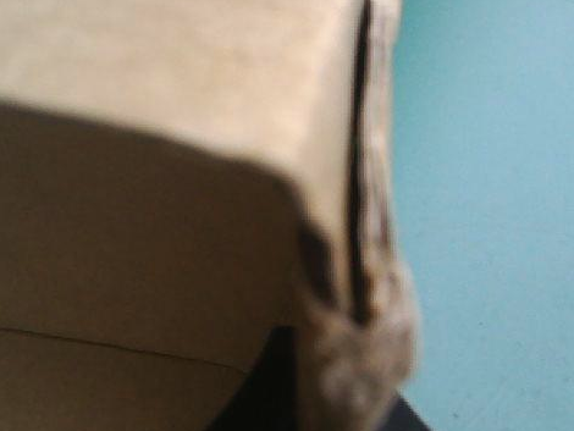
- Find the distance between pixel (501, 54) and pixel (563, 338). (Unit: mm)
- around 156 mm
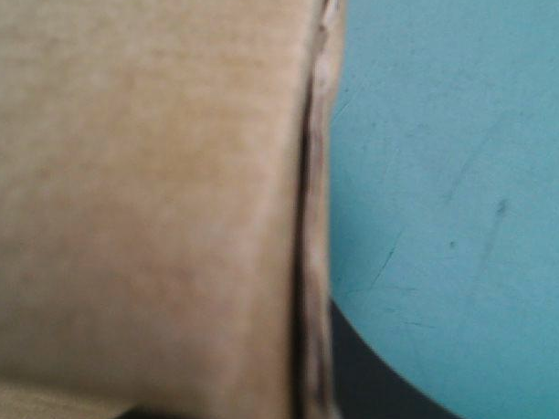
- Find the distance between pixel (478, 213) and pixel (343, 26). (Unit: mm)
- around 141 mm
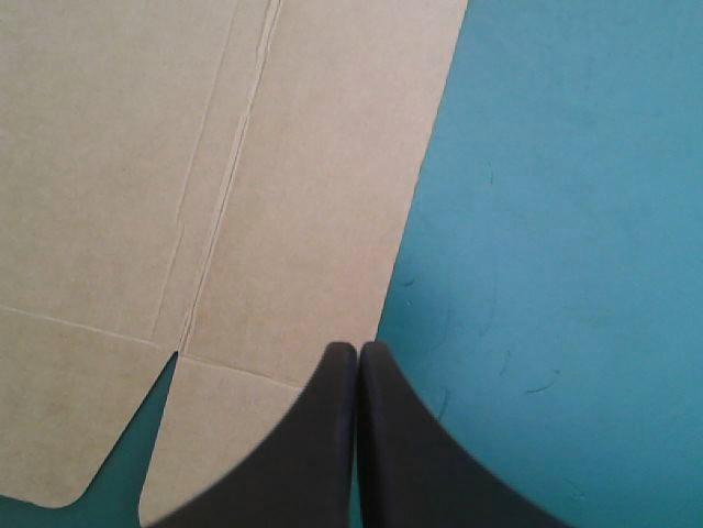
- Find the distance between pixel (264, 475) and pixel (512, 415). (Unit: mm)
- around 236 mm
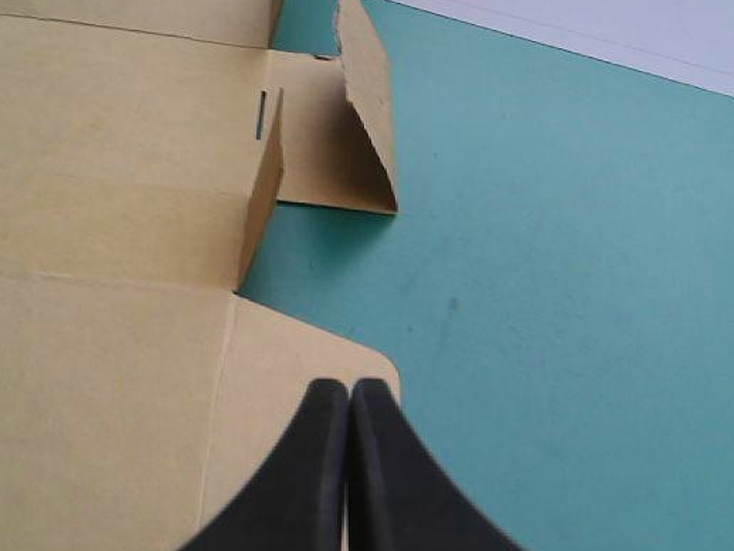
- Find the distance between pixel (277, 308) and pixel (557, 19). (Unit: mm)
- around 470 mm
